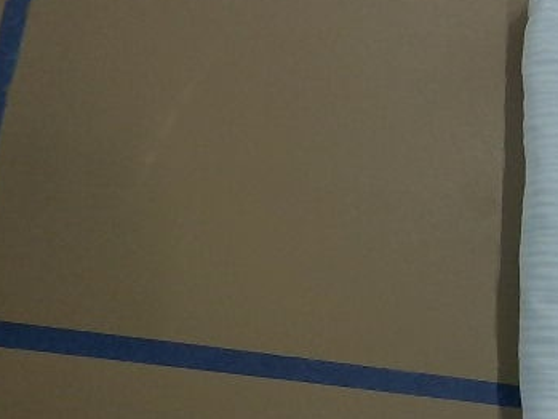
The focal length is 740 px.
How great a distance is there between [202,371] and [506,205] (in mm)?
161

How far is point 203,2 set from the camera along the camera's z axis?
1.141ft

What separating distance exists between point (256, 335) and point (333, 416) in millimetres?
46

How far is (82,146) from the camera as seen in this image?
0.319 metres

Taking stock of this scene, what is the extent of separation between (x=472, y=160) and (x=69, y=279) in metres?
0.188

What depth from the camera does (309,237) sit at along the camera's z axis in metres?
0.324

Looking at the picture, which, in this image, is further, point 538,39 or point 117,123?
point 538,39

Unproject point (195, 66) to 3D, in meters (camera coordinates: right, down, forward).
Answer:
(-0.037, -0.064, 0.338)

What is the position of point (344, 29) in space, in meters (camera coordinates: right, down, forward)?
(0.031, -0.086, 0.357)

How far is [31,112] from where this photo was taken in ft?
1.046

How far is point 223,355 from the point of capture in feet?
0.995

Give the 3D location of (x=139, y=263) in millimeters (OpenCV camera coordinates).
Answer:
(-56, 22, 309)

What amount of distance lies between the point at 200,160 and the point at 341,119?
0.223 ft

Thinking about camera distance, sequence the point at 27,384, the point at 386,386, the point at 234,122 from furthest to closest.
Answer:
the point at 234,122 → the point at 386,386 → the point at 27,384

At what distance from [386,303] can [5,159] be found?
0.169 meters

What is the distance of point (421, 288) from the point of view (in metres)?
0.327

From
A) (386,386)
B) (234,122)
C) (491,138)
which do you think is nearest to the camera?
(386,386)

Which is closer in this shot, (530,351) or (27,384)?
(27,384)

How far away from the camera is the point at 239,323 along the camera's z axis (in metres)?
0.308

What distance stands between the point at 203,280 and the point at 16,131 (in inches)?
3.84

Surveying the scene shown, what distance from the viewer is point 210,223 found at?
1.045 feet

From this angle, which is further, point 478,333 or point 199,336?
point 478,333

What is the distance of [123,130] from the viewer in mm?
324
